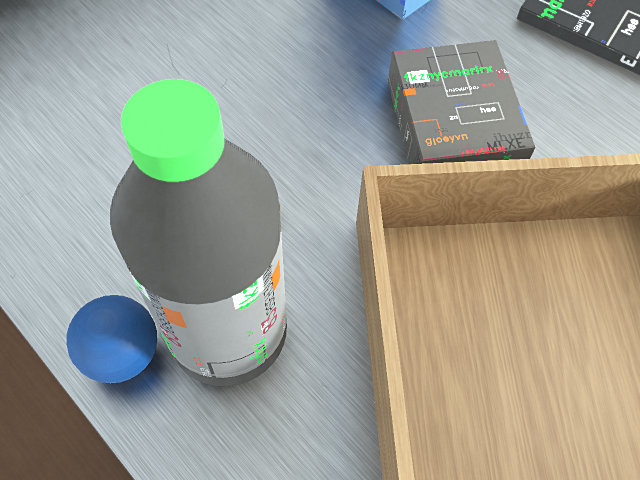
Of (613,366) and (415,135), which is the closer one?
(613,366)

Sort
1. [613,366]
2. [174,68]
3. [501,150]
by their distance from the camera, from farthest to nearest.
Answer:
[174,68], [501,150], [613,366]

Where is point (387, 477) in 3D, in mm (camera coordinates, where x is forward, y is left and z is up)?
(322, -31, -108)

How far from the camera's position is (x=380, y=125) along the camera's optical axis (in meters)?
0.440

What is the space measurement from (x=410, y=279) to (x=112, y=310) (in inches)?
6.16

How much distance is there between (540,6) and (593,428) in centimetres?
27.9

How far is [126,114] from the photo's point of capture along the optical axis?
21.8cm

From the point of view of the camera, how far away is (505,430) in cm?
35.0

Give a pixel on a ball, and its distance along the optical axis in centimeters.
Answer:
(111, 339), 32.9 centimeters

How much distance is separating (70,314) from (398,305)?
0.174 m

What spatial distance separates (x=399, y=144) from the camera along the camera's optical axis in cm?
43.3

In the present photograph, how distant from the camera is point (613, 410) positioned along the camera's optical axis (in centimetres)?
35.6

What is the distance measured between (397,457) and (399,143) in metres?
0.207

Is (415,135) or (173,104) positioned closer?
(173,104)

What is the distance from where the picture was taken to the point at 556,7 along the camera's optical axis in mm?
476

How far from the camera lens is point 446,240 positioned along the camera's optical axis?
0.399m

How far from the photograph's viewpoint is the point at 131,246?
0.250m

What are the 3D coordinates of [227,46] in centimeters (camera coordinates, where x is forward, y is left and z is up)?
(46.8, 6.1, 12.7)
